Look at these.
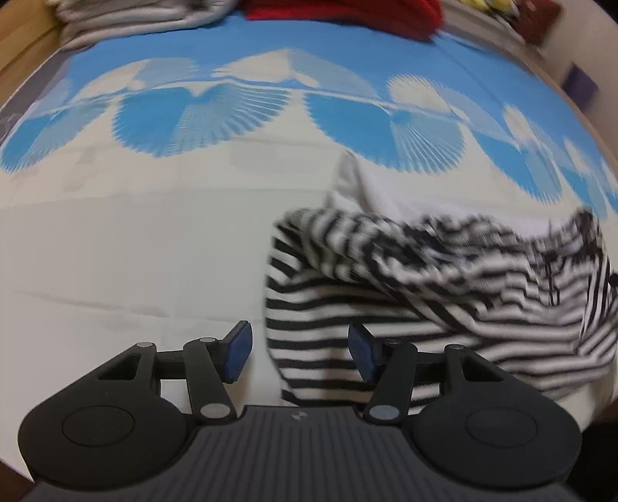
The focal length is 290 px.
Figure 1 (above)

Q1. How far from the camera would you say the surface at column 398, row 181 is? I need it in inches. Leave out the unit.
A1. 13.1

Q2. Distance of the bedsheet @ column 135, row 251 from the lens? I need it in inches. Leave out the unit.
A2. 9.7

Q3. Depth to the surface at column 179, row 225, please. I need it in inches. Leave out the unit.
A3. 10.4

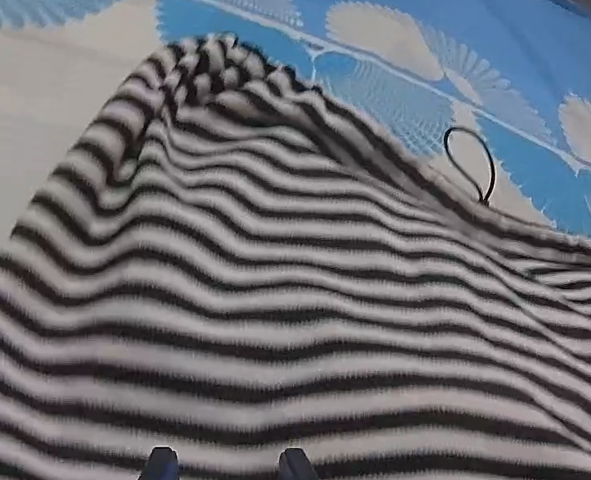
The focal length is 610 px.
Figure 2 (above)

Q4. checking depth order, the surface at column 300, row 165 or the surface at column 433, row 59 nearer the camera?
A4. surface at column 300, row 165

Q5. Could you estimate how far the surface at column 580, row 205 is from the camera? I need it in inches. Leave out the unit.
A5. 21.9

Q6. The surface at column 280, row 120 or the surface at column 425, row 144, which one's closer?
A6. surface at column 280, row 120

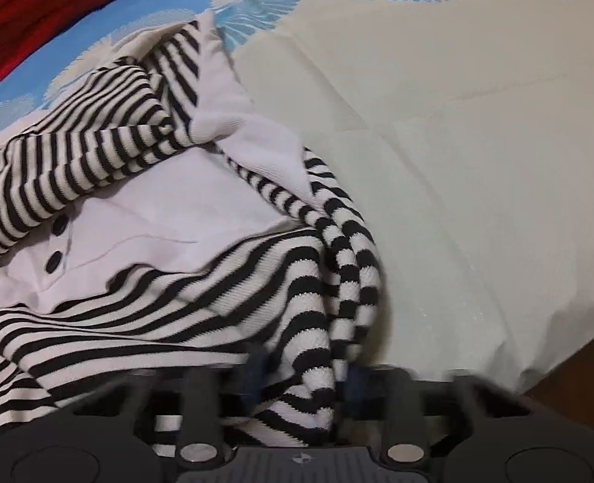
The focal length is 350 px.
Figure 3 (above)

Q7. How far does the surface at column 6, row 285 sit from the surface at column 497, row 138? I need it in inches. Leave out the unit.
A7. 15.9

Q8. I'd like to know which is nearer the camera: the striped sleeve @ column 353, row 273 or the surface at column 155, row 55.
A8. striped sleeve @ column 353, row 273

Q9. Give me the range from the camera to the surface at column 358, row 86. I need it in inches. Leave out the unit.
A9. 10.6

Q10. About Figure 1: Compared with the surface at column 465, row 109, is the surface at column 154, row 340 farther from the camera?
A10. No.

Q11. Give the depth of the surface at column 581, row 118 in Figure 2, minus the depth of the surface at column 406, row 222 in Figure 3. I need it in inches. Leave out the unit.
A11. 20.2

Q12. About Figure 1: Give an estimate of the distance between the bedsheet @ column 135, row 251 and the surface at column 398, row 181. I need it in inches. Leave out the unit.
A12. 12.1

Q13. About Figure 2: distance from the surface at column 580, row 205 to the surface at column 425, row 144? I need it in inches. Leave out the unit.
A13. 7.6

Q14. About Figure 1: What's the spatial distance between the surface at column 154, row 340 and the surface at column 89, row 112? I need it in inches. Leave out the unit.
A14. 16.2

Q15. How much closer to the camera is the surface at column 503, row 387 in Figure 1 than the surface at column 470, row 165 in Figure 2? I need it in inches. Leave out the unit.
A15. 17.4

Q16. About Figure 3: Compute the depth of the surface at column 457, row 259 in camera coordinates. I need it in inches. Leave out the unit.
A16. 7.1

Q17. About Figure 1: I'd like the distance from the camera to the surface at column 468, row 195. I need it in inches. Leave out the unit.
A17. 13.4

